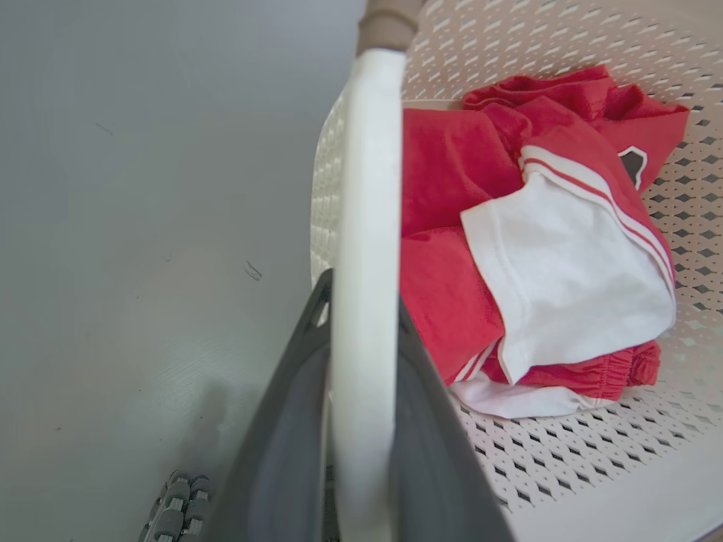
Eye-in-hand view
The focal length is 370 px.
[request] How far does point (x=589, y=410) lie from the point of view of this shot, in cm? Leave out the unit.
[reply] 20.7
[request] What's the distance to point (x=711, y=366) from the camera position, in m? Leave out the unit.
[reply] 0.215
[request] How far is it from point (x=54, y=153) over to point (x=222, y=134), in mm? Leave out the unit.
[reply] 156
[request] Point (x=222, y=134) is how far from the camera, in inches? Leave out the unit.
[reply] 14.1
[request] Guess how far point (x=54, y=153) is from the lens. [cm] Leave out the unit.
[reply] 31.9
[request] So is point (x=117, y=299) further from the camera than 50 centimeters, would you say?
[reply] Nope
